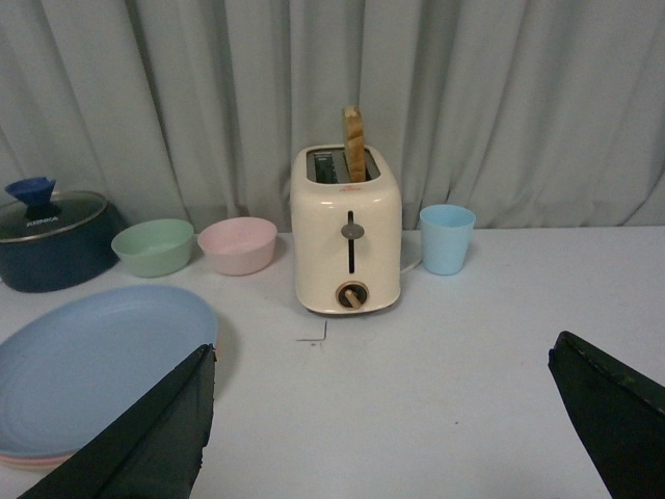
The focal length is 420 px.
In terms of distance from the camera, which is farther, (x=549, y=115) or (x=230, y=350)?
(x=549, y=115)

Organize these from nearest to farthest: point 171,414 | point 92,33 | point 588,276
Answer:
point 171,414 < point 92,33 < point 588,276

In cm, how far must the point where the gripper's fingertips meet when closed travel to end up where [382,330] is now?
41.3

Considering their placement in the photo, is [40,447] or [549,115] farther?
[549,115]

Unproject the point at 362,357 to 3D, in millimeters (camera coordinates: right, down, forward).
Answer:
(33, 115, 463)

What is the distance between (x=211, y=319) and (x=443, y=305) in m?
0.293

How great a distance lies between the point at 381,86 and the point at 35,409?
1.811 ft

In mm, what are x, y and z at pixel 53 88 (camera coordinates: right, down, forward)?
(-402, -238, 589)

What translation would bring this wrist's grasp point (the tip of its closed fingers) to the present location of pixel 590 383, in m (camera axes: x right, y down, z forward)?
(0.043, 0.003, -0.019)

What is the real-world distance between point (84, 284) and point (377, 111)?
1.648 feet

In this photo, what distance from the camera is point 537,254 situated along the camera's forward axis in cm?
65.5

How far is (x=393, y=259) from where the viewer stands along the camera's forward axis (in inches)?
19.45

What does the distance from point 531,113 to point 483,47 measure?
13.4cm

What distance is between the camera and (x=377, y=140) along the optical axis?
2.008 ft

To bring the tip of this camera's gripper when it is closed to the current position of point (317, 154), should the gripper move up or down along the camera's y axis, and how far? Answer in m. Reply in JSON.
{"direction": "up", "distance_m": 0.168}

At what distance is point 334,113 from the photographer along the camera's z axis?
0.609 metres

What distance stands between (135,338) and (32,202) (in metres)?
0.286

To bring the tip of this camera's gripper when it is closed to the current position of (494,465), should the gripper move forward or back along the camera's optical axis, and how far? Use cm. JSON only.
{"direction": "forward", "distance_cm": 24.7}

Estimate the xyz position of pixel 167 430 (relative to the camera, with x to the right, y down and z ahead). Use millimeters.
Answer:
(-32, 35, 81)

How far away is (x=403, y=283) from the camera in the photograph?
23.39 inches

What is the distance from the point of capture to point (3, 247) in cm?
55.4

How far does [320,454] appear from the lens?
1.181ft

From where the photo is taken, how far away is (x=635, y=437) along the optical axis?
71 millimetres

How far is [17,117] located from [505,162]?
2.447ft

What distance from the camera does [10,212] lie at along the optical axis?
61.7 cm

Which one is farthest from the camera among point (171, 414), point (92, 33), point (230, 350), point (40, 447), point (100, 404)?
point (92, 33)

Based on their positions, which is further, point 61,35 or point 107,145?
point 107,145
